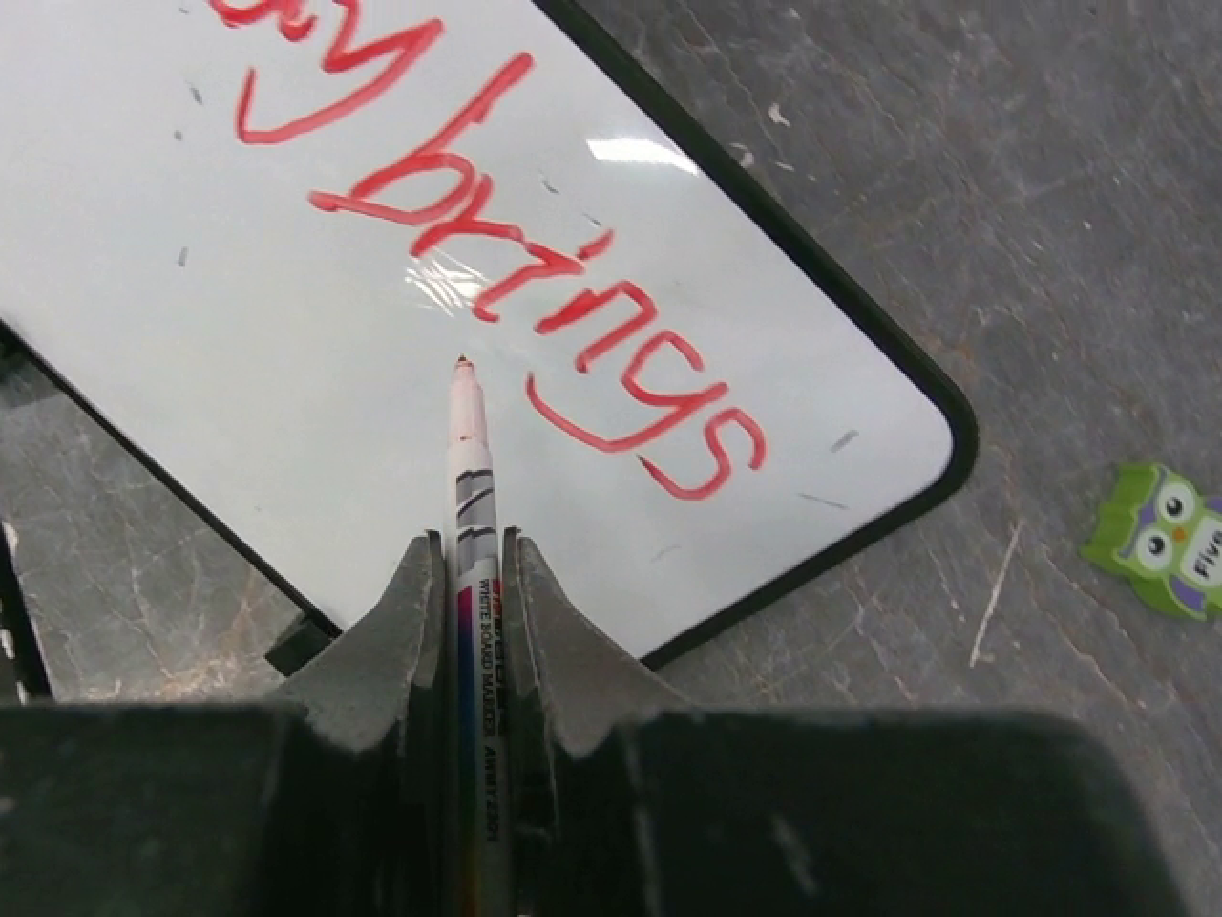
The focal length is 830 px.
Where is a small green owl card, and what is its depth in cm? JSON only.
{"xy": [1175, 543], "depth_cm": 35.5}
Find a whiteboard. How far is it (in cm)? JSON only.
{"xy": [231, 256], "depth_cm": 24.0}
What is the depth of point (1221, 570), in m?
0.356
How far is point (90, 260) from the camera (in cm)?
26.1
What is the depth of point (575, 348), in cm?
21.4
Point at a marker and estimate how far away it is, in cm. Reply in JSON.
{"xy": [472, 545], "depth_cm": 12.9}
